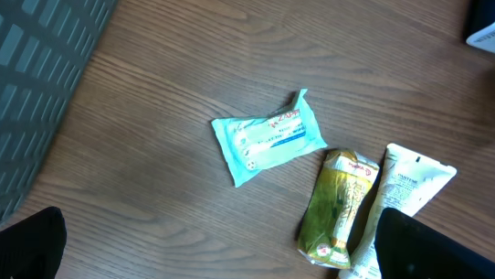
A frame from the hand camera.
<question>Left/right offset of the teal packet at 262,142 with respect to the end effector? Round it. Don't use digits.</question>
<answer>right by five centimetres</answer>
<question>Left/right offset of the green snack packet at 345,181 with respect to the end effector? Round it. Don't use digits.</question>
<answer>right by fifteen centimetres</answer>
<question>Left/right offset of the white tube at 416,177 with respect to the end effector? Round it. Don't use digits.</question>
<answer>right by twenty-four centimetres</answer>
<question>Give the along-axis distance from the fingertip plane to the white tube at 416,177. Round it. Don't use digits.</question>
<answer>twenty-two centimetres</answer>
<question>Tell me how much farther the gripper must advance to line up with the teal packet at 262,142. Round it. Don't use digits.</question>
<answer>twenty-three centimetres</answer>
